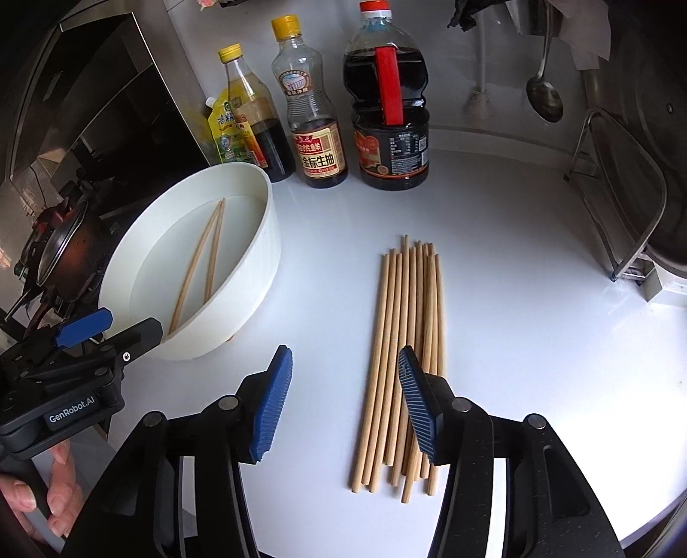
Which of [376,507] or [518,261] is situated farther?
[518,261]

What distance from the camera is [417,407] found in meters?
0.083

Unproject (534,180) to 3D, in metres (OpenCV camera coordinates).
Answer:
(0.307, -0.183, 0.318)

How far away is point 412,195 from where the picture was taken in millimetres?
332

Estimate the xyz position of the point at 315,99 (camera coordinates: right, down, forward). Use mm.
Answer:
(-35, -235, 256)

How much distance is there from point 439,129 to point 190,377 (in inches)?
19.80

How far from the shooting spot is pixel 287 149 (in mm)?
375

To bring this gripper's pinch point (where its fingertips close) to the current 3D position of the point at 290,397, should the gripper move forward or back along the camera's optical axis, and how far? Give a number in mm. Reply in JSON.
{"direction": "forward", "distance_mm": 99}

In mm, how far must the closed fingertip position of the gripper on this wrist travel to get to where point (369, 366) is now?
109

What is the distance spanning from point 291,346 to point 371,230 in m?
0.164

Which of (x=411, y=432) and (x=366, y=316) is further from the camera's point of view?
(x=366, y=316)

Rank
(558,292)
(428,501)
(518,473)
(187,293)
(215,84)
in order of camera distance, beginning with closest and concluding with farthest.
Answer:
(518,473), (428,501), (558,292), (187,293), (215,84)

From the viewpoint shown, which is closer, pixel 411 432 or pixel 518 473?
pixel 518 473

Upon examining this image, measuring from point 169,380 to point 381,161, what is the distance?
0.380 meters

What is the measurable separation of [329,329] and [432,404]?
7.34 inches

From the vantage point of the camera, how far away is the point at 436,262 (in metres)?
0.269

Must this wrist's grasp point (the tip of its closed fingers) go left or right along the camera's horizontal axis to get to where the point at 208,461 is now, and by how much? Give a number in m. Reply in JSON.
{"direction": "left", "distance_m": 0.036}

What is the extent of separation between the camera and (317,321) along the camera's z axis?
26.3cm

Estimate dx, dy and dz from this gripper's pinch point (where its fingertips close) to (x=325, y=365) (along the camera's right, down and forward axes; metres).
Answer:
(-0.019, 0.031, 0.110)

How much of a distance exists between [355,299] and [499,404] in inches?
6.89

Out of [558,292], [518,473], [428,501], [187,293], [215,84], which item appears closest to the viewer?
[518,473]

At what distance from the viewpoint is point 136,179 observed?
45.4 centimetres

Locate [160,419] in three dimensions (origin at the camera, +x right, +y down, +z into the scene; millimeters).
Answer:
(-59, 41, 62)

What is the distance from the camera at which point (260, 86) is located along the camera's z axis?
10.65 inches

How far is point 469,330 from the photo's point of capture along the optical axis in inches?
9.07

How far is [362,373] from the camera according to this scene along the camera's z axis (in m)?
0.230

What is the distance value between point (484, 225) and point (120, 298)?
0.514 m
